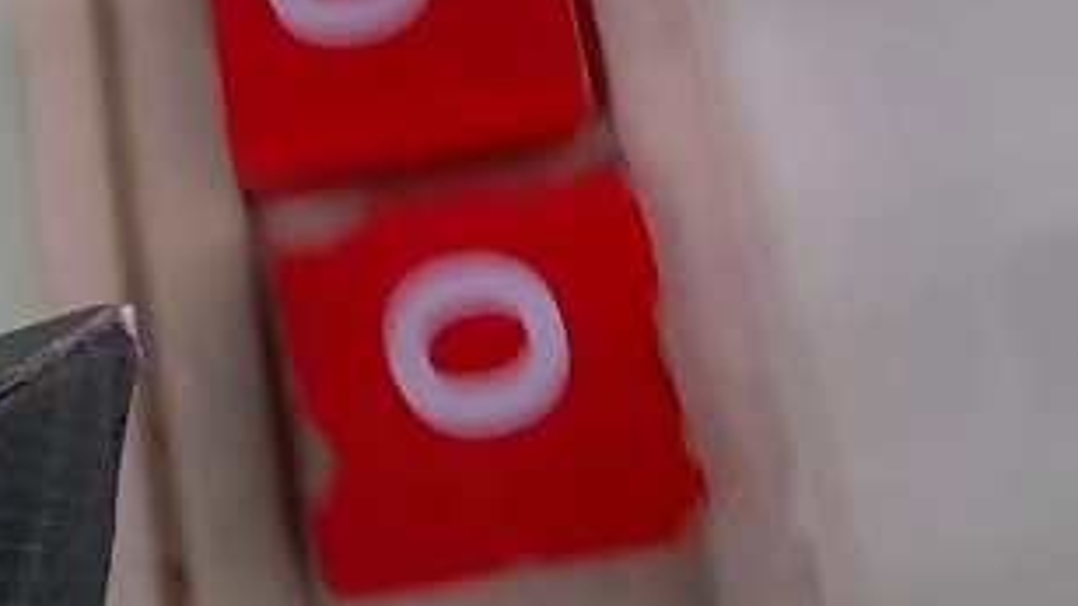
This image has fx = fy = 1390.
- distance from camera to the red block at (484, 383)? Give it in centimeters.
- roughly 11.1 cm
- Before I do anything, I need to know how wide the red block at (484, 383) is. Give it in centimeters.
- roughly 2.9 cm
